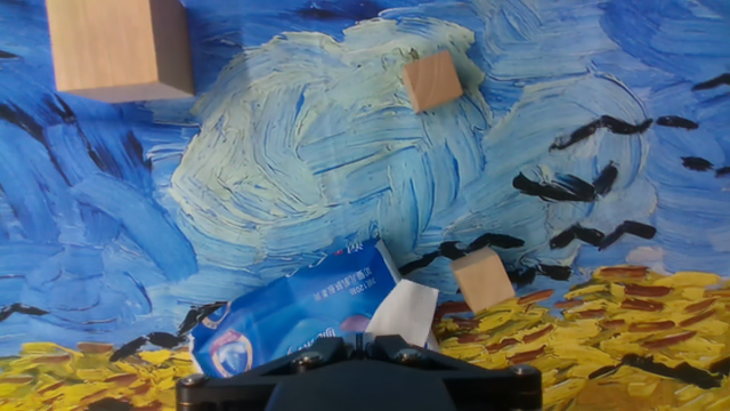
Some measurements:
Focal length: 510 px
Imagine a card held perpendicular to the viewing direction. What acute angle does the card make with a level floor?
5°
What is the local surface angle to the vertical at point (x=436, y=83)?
86°
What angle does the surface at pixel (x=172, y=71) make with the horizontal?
88°
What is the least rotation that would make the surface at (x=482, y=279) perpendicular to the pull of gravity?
10°
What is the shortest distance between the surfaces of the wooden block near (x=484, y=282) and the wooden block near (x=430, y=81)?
97mm
